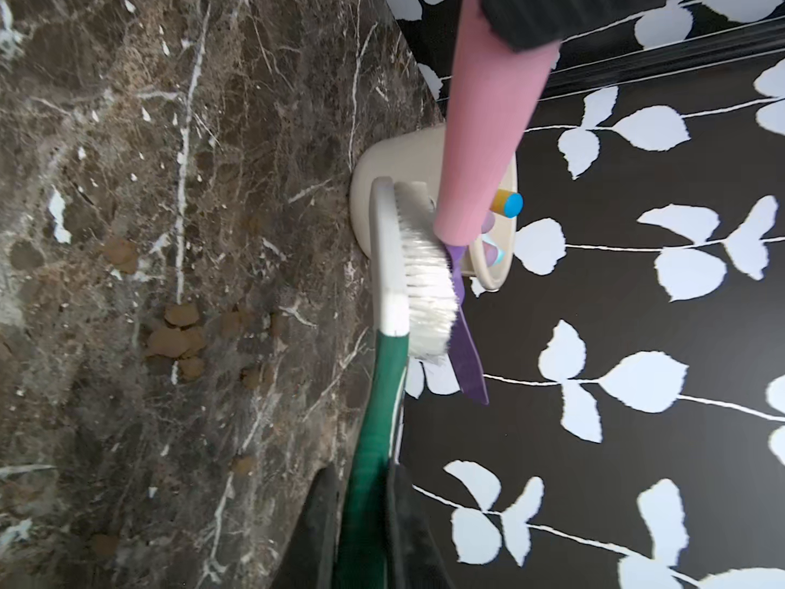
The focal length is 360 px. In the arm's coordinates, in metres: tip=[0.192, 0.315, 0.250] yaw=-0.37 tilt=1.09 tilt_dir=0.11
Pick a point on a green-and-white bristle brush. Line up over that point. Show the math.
Green-and-white bristle brush: pixel (425, 277)
Going straight down, the gripper lands at: (15, 354)
Error right in the picture: about 0.040 m
Error up in the picture: about 0.048 m
Picture right, in the arm's axes = (cos(yaw), sin(yaw)) = (cos(-0.37), sin(-0.37)) = (0.932, -0.362)
Picture up, in the arm's axes = (-sin(yaw), cos(yaw)) = (0.362, 0.932)
Move = error right * picture right + error up * picture up = 0.040 * (0.932, -0.362) + 0.048 * (0.362, 0.932) = (0.055, 0.030) m
Target = tip + move = (0.192, 0.315) + (0.055, 0.030) = (0.247, 0.345) m
Distance to move = sqrt(0.055^2 + 0.030^2) = 0.063 m
Lined up before moving (within 0.02 m)? 0.063 >= 0.02, so no
